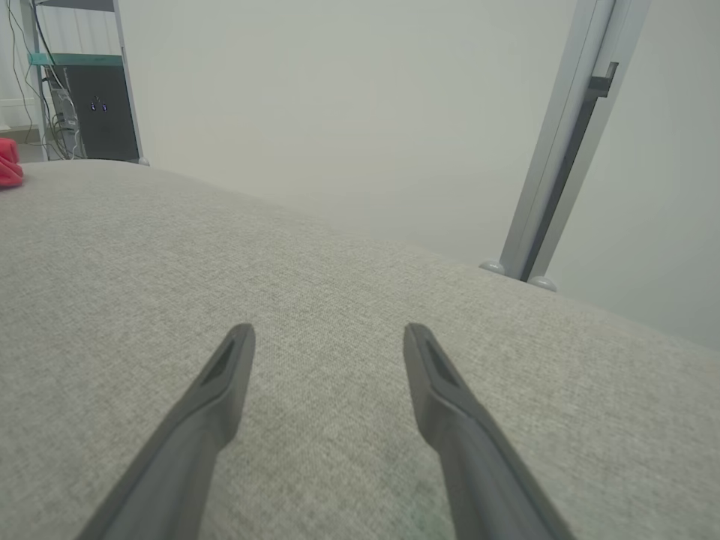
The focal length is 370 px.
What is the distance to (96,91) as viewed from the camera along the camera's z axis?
1.772 m

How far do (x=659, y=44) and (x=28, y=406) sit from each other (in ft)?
1.952

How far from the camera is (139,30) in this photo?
85.3 centimetres

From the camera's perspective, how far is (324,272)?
0.673 feet

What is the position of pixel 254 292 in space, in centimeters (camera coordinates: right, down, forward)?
(-5.1, 1.1, 17.3)

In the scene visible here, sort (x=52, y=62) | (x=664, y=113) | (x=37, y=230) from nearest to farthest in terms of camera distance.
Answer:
1. (x=37, y=230)
2. (x=664, y=113)
3. (x=52, y=62)

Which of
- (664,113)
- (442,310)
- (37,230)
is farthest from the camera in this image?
(664,113)

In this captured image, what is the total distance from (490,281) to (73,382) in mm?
217

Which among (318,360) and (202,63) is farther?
(202,63)

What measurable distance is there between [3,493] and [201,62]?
89.9 centimetres

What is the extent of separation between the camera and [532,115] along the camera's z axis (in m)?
0.507

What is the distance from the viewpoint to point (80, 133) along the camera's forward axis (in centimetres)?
174.3

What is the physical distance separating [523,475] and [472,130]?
0.553m

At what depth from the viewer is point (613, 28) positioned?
0.441 meters

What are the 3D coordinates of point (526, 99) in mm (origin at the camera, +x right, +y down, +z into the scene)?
(209, -215, 505)

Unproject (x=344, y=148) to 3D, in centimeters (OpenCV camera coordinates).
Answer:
(-2.9, -21.2, 66.9)

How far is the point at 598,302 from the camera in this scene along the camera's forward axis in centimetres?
53.0

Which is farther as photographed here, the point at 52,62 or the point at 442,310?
the point at 52,62

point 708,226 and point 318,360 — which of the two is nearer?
point 318,360

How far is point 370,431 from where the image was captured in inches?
4.27

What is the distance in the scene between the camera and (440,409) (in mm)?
79

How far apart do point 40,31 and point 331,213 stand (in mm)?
1922

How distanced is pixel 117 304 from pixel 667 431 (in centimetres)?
21.5
